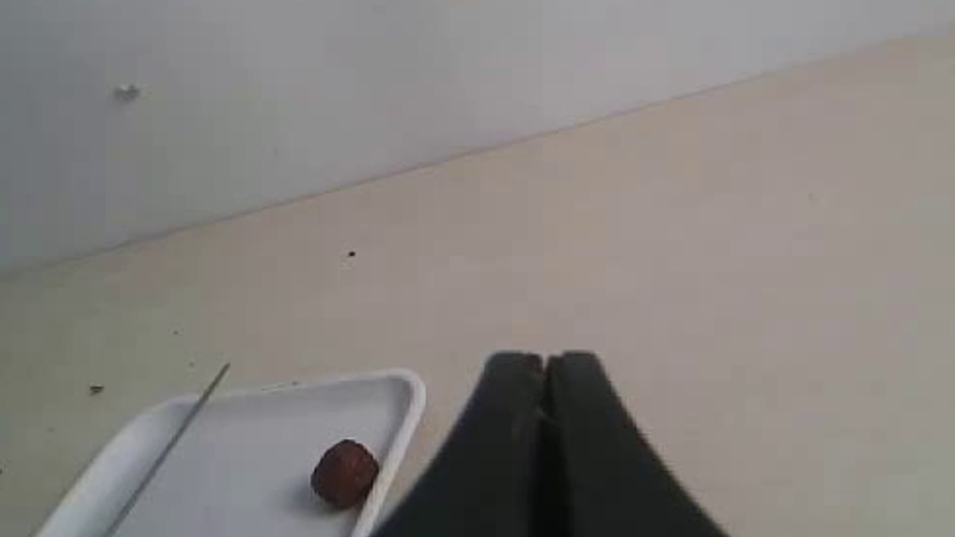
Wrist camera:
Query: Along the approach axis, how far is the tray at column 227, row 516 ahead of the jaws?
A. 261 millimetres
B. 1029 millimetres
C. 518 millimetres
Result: A
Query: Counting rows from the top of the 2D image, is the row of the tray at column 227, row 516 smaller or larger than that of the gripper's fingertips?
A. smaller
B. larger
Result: B
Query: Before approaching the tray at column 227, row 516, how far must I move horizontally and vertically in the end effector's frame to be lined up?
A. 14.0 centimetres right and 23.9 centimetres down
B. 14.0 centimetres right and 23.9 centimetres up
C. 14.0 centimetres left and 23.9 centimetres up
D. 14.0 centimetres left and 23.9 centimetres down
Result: D
